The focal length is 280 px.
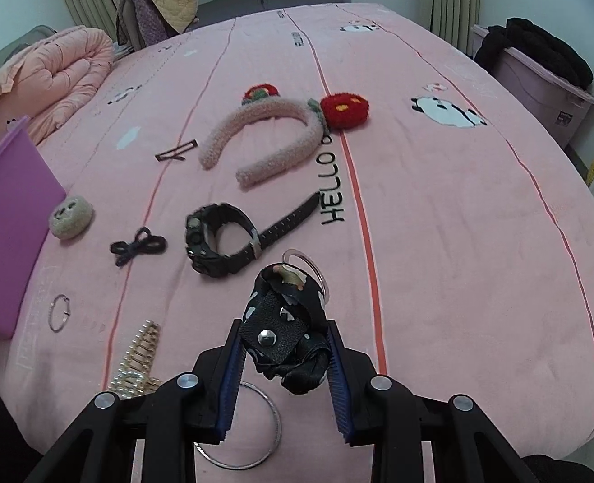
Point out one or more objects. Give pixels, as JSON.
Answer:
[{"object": "large ring", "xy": [244, 428]}, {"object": "metal ring", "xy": [315, 269]}]

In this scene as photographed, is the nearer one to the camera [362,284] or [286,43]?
[362,284]

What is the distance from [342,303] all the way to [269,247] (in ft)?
0.278

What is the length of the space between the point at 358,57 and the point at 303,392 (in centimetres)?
63.1

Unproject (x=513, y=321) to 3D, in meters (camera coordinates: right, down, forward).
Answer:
(0.188, 0.062, 0.176)

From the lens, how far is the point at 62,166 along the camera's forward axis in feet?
1.582

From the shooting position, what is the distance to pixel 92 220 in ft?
1.058

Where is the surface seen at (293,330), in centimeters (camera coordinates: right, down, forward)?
(-0.1, 3.3, 10.0)

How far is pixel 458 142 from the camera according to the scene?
30.4 centimetres

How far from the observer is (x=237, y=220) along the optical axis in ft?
0.880

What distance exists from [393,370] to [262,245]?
0.152 meters

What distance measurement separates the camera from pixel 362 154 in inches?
12.19

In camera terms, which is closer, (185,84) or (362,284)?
(362,284)

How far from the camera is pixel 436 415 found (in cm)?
6.0

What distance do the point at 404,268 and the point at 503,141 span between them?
283 mm

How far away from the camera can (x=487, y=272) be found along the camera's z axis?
206mm

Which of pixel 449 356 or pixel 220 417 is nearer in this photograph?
pixel 220 417

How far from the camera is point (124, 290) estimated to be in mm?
247
